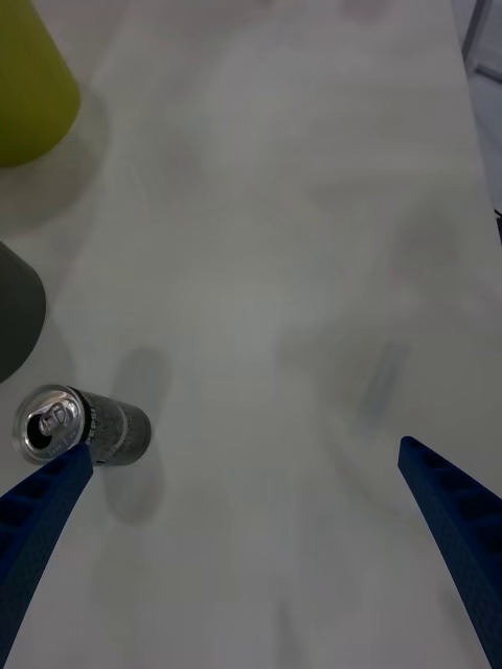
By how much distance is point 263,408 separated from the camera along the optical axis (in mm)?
343

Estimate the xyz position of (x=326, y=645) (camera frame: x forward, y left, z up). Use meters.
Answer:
(0.286, -0.054, -0.217)

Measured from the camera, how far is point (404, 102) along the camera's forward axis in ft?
1.318

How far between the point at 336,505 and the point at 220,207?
29.1cm

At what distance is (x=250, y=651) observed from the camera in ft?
0.965

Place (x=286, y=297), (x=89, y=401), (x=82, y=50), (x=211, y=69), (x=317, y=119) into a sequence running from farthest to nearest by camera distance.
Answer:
(x=82, y=50)
(x=211, y=69)
(x=317, y=119)
(x=286, y=297)
(x=89, y=401)

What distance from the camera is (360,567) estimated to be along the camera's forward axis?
29.6 centimetres

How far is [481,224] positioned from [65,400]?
359 mm

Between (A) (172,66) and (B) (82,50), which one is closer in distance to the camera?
(A) (172,66)

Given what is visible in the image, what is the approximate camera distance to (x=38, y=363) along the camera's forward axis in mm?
400

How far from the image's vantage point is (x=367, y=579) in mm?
293

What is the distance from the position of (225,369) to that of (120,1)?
1.713ft

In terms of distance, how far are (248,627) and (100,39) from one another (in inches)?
26.06

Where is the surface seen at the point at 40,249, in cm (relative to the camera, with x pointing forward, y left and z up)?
(44.1, 22.6, 9.4)

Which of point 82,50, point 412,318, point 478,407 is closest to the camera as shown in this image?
point 478,407

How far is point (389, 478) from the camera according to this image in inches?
12.16

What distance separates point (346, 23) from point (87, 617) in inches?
24.62

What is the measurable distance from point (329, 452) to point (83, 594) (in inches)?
9.06

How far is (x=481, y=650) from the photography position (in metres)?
0.271

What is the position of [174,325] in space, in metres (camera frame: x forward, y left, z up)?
(0.382, 0.070, 0.010)

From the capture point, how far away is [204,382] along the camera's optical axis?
14.16 inches

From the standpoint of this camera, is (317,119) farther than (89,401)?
Yes

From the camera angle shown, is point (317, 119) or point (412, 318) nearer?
point (412, 318)
